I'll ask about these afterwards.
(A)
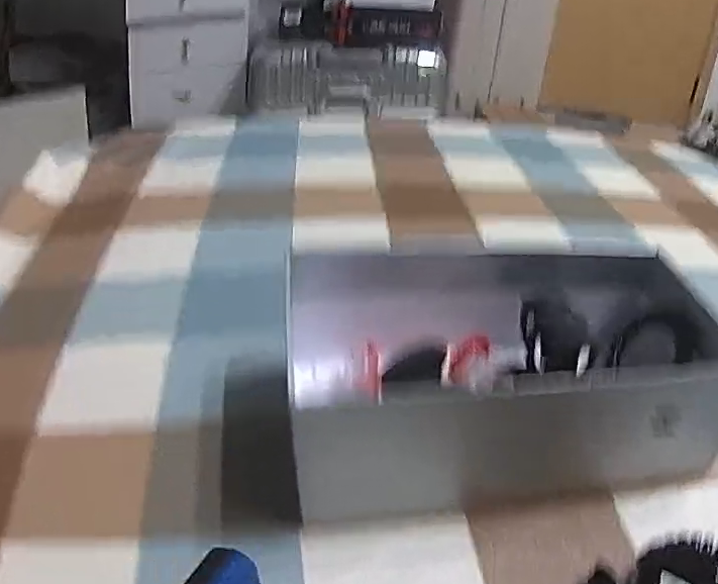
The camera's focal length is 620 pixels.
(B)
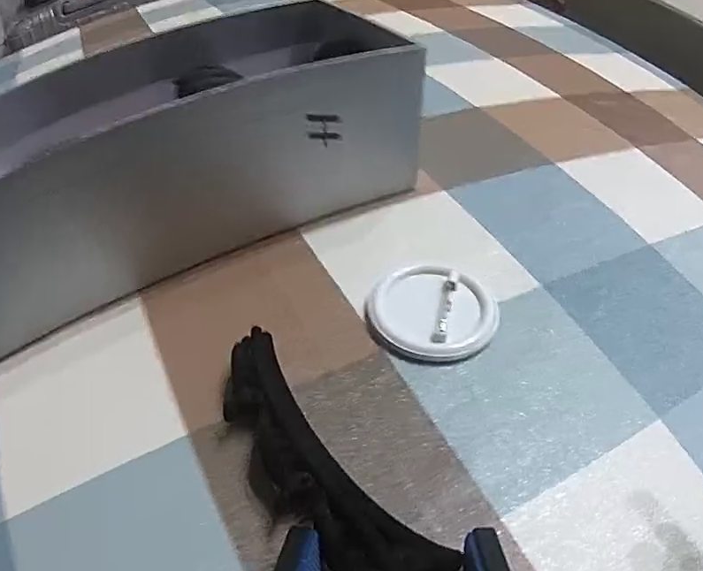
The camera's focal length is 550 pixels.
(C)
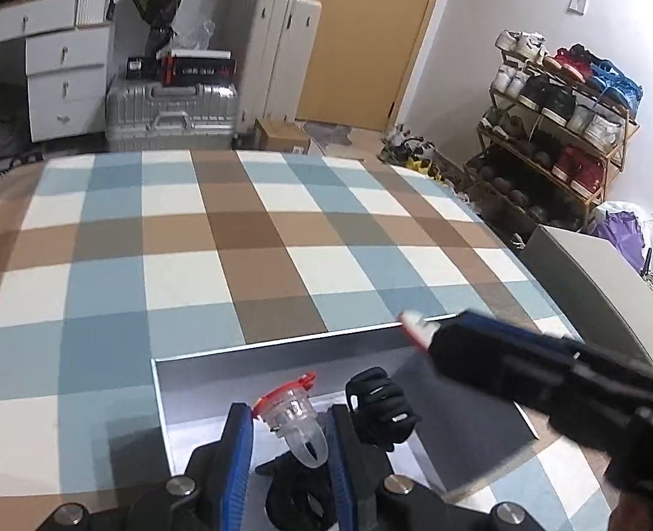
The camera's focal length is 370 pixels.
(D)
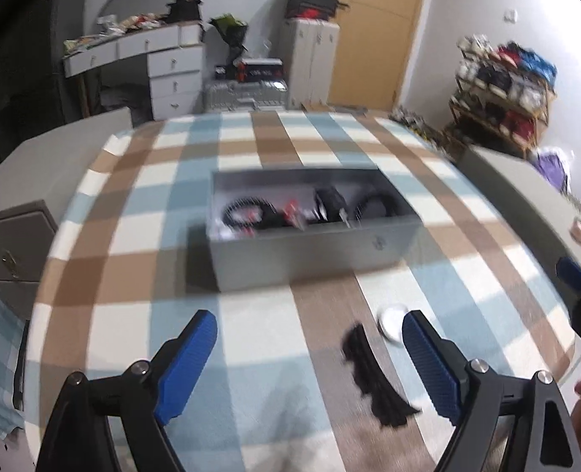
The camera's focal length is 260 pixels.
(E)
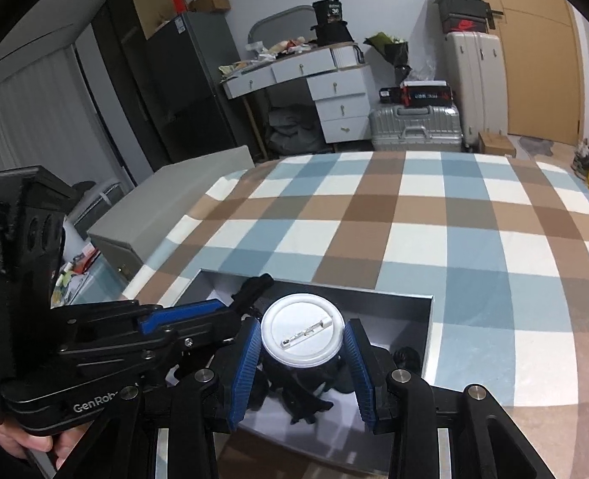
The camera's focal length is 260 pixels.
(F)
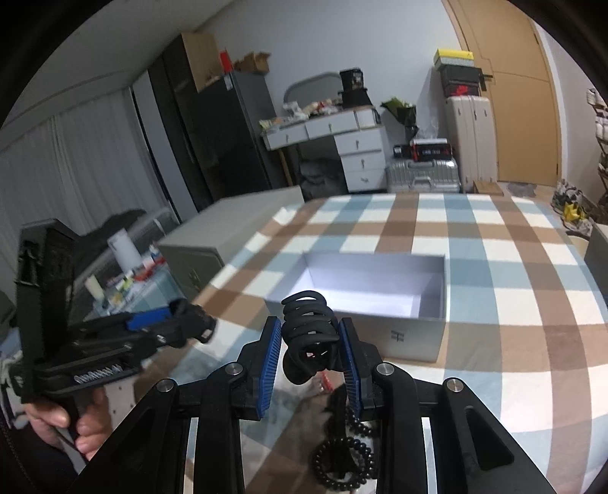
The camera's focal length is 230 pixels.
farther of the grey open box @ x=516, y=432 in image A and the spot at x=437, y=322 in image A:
the spot at x=437, y=322 in image A
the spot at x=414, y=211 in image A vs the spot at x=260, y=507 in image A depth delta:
22cm
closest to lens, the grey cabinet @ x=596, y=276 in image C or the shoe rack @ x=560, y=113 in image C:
the grey cabinet
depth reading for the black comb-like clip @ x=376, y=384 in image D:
16cm
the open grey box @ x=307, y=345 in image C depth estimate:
18cm
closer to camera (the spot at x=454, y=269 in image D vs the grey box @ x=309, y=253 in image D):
the grey box @ x=309, y=253 in image D
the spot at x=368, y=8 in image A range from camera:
135cm
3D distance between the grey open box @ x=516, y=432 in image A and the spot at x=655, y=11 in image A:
238cm
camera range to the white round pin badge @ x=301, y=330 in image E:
12cm
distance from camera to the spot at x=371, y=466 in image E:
11cm
